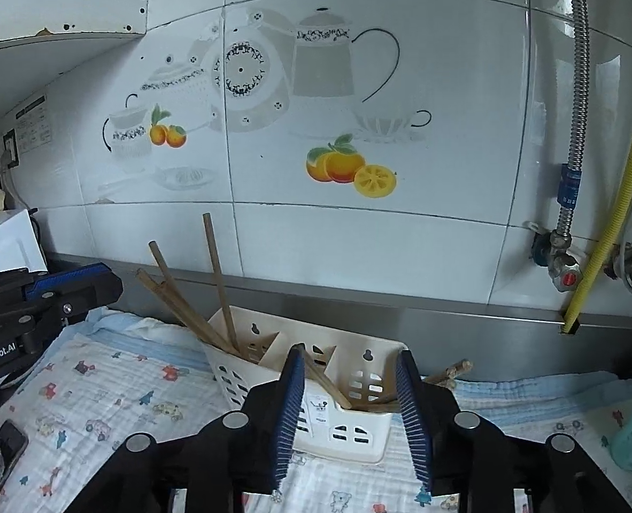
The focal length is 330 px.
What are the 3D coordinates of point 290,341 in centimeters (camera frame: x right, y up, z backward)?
(-2.7, -8.8, -33.2)

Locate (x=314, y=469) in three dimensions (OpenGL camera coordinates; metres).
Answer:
(-0.006, -0.230, -0.305)

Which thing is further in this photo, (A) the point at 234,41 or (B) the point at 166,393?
(B) the point at 166,393

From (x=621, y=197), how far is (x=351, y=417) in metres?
0.364

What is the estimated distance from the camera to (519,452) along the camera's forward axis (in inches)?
2.22

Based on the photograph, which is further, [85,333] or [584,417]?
[85,333]

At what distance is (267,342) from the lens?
343 mm

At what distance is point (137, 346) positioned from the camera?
0.482m

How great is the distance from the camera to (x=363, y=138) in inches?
12.96

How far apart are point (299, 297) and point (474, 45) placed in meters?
0.357

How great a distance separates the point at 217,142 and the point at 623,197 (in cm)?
47.1

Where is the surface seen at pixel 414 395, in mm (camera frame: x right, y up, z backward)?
(28, -40, -86)

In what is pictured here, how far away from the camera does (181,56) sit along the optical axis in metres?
0.330

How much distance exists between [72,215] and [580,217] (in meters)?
0.810

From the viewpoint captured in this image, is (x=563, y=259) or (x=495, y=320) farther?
(x=495, y=320)

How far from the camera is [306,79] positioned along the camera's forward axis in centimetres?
31.4

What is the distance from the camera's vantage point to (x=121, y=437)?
329 mm

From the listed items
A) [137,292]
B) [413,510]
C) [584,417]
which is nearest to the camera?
[413,510]

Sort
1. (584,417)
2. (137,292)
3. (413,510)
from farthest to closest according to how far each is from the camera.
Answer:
(137,292)
(584,417)
(413,510)

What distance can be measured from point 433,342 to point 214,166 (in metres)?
0.355

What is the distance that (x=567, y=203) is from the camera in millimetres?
257

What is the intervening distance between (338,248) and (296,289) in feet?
0.259

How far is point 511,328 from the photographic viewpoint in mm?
349
